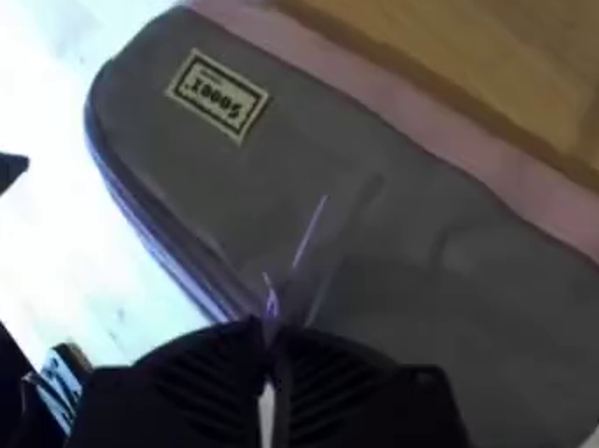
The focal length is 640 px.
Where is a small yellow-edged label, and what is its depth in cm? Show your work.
Location: (211, 90)
Endpoints: (202, 117), (233, 72)
Span in the image = sqrt((233 - 202)^2 + (117 - 72)^2) = 55 px
Real span: about 2.1 cm
Distance = focal length * real span / span in the image = 640 * 2.1 / 55 = 24.4 cm
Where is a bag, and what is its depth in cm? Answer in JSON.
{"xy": [317, 194], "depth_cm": 22.2}
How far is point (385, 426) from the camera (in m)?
0.132
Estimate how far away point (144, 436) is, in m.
0.128
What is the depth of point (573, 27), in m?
0.205
